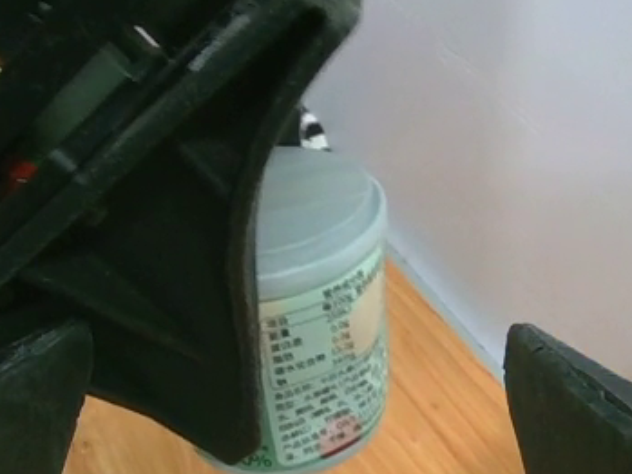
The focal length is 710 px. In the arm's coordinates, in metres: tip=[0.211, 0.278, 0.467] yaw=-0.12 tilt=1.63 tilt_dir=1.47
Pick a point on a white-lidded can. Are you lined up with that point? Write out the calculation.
White-lidded can: at (321, 225)
Spot straight below the gripper: (258, 397)
Gap right in the picture: about 0.004 m
Gap up in the picture: about 0.033 m
Picture right, in the arm's axes = (cos(yaw), sin(yaw)) = (cos(-0.12), sin(-0.12)) = (0.993, -0.120)
Picture up, in the arm's axes = (-sin(yaw), cos(yaw)) = (0.120, 0.993)
Move = gap right * picture right + gap up * picture up = 0.004 * (0.993, -0.120) + 0.033 * (0.120, 0.993) = (0.008, 0.032) m
New position = tip + move = (0.211, 0.278) + (0.008, 0.032) = (0.219, 0.310) m
Length of the move = sqrt(0.008^2 + 0.032^2) = 0.033 m
Lined up (within 0.02 m)? 0.033 >= 0.02, so no
